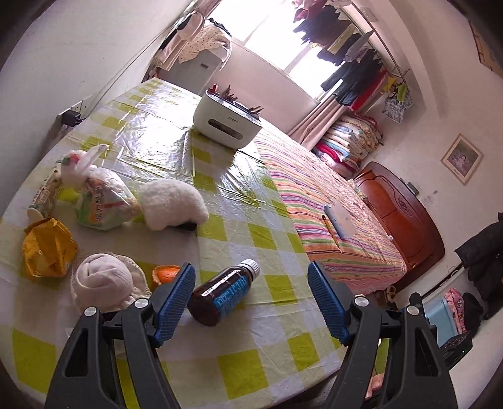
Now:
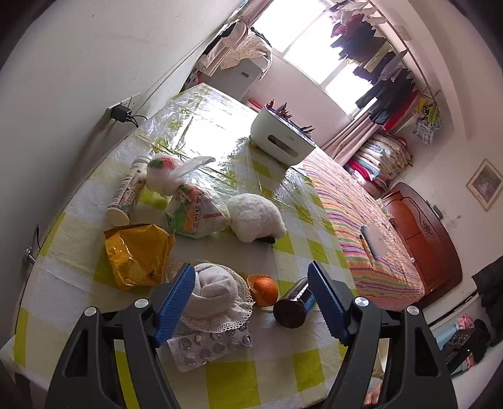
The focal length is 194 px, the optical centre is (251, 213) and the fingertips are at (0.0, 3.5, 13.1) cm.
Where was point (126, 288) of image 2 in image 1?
[37, 280]
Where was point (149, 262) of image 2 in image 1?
[53, 255]
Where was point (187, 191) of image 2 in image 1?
[91, 183]
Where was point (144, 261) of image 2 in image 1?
[48, 254]
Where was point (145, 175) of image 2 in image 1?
[60, 174]
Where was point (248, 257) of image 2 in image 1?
[164, 246]
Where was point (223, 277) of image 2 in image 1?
[109, 266]
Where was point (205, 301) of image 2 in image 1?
[90, 292]
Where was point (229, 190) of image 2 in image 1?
[153, 178]
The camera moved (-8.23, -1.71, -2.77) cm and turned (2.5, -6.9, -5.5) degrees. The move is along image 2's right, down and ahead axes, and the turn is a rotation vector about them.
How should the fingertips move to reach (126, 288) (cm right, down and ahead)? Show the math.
In image 1: (37, 280)
Lens distortion: too large to triangulate
Depth by eye: about 12.4 cm
Right of the camera: about -10.1 cm
Down from the camera: about 6.0 cm
Offset = (right, down, depth) - fingertips = (-10.1, 6.0, 12.4) - (0.0, 3.5, 13.1) = (-10.1, 2.5, -0.7) cm
Between the fingers? no
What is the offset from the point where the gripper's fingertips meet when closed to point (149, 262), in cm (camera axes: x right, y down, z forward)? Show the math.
In image 1: (53, 255)
Lens distortion: too large to triangulate
Depth by eye: about 14.5 cm
Right of the camera: about -8.7 cm
Down from the camera: about 4.2 cm
Offset = (right, down, depth) - fingertips = (-8.7, 4.2, 14.5) - (0.0, 3.5, 13.1) = (-8.7, 0.7, 1.4) cm
Between the fingers? no
